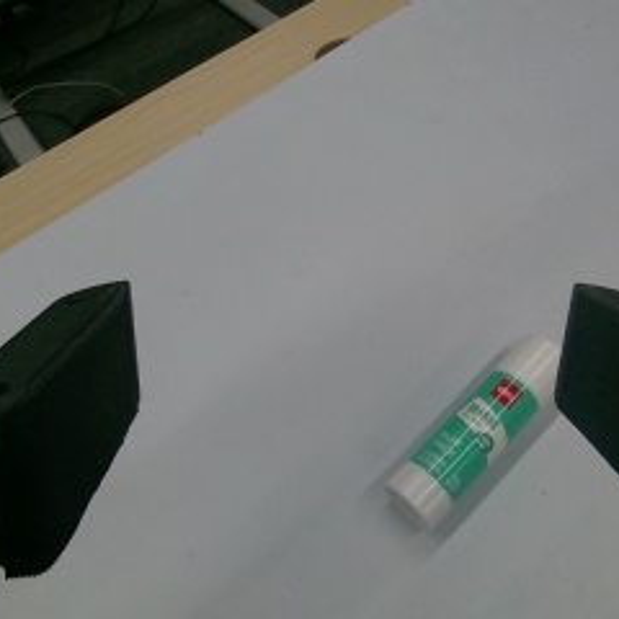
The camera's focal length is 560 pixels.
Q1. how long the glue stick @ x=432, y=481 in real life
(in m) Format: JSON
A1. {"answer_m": 0.097}

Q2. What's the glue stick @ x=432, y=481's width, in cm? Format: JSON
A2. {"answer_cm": 2.4}

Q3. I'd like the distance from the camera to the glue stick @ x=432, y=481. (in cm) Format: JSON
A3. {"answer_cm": 21.9}

